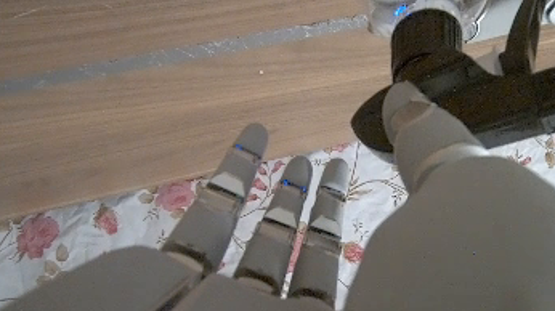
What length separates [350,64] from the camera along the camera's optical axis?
45.4 centimetres

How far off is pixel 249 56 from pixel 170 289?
0.362 meters

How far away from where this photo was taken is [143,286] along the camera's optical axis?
0.230 ft

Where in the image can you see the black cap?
(443, 53)

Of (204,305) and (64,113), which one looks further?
(64,113)

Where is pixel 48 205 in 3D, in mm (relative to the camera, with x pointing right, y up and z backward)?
(-330, -76, -599)

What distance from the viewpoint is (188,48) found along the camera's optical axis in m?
0.392

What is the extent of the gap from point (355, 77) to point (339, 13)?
108 millimetres

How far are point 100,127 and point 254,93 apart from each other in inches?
6.98

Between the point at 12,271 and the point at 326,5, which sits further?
the point at 12,271

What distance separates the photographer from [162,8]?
34.9 cm

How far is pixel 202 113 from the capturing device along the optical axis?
48.1 centimetres

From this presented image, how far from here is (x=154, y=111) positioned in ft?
1.513

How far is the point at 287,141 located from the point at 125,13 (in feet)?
0.946

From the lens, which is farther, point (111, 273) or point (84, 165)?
point (84, 165)

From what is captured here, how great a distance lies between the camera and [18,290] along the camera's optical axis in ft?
1.915

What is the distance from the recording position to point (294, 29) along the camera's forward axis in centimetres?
39.3

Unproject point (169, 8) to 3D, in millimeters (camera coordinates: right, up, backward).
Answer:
(-87, 111, -350)
